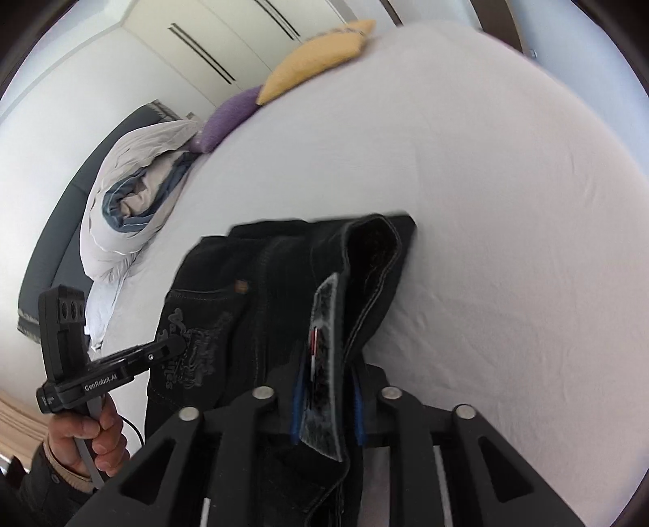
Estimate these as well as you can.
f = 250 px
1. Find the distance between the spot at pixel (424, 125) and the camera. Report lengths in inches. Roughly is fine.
8
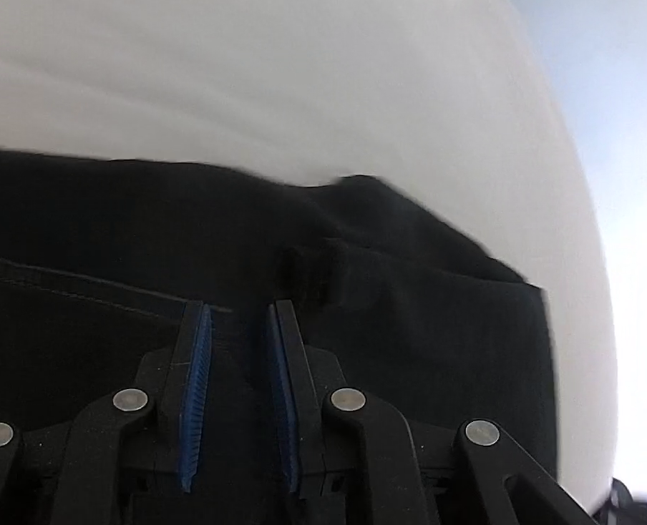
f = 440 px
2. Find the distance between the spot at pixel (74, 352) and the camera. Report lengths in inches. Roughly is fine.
5
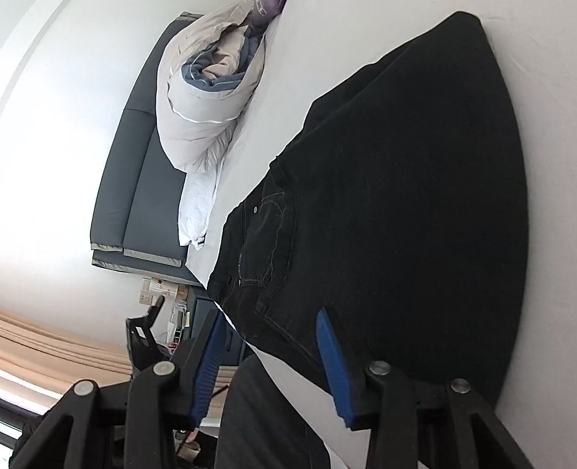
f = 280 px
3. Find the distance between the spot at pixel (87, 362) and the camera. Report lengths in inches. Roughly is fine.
42
